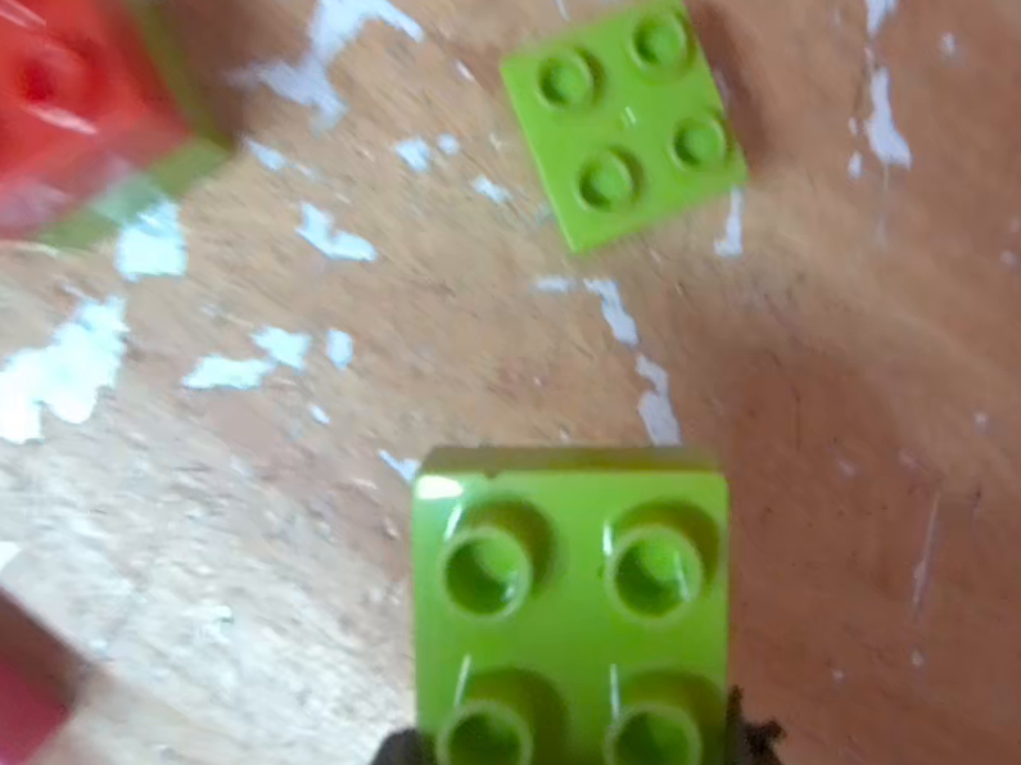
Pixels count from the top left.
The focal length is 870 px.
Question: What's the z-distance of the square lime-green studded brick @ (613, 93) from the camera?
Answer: 14 cm

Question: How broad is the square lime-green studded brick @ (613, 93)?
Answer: 3 cm

